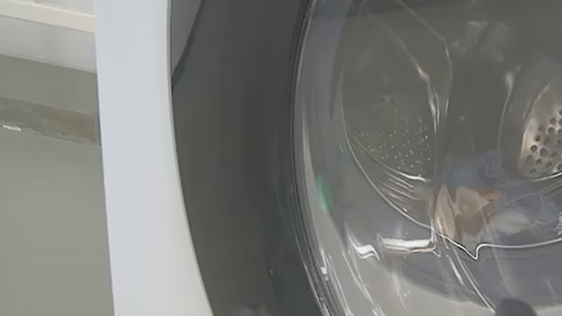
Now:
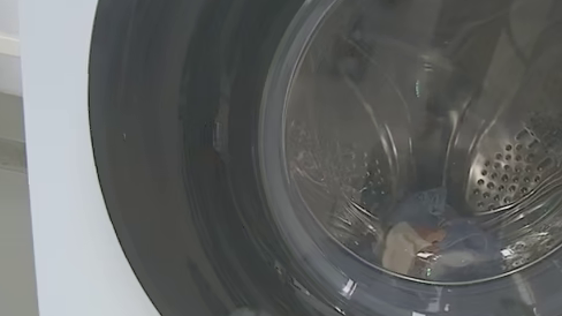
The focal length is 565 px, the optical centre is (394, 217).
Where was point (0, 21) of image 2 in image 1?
out of view
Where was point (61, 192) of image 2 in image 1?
[130, 157]
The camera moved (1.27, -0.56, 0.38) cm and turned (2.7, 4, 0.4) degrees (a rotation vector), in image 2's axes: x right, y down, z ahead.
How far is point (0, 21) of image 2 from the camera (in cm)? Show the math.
Same point in image 1: out of view, so can't triangulate
Depth by eye ≈ 100.0 cm
